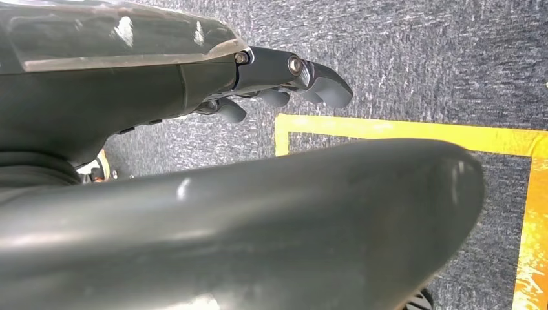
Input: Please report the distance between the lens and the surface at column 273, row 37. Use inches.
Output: 29.0 inches
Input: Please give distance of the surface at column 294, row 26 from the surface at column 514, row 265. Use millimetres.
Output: 689 millimetres
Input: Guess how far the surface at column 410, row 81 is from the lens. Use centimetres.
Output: 56.6 centimetres
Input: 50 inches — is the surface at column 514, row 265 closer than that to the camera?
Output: Yes
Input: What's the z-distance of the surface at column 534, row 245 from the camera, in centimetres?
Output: 49.6 centimetres
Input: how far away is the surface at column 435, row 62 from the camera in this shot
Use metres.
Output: 0.532 metres
